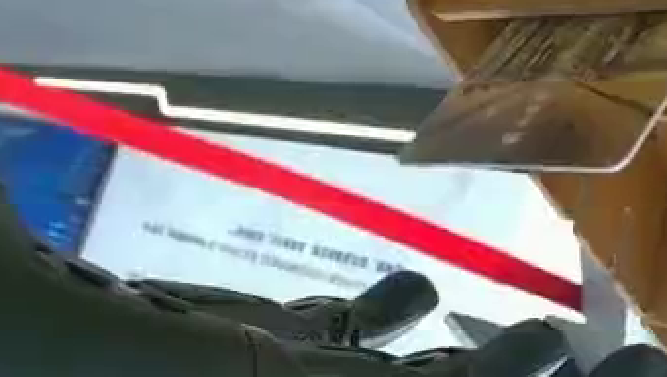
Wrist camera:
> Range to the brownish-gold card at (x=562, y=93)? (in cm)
~14.4 cm
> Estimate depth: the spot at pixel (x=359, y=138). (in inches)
~159.2 in
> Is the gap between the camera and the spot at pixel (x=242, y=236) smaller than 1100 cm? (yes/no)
Yes
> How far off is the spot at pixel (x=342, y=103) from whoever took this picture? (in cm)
~417.9 cm
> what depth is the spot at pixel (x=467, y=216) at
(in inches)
~135.8 in
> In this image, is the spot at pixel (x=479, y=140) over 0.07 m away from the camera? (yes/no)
Yes
